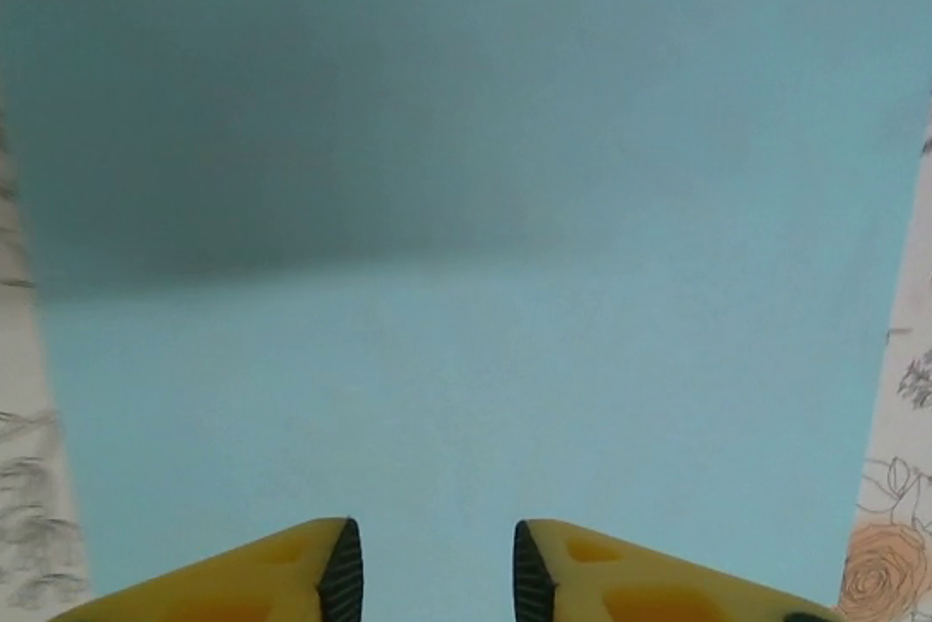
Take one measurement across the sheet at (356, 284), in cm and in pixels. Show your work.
Actual span ≈ 19.6 cm
Edge pixels: (36, 284), (895, 284)
Apparent span = 895 - 36 = 859 px
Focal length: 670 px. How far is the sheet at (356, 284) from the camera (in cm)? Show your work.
Distance = focal length · actual span / apparent span = 670 · 19.6 / 859 = 15.3 cm
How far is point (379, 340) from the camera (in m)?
0.147
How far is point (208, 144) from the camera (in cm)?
13.0
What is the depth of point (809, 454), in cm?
17.4
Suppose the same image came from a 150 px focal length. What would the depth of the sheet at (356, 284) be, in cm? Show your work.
Distance = focal length · actual span / apparent span = 150 · 19.6 / 859 = 3.4 cm
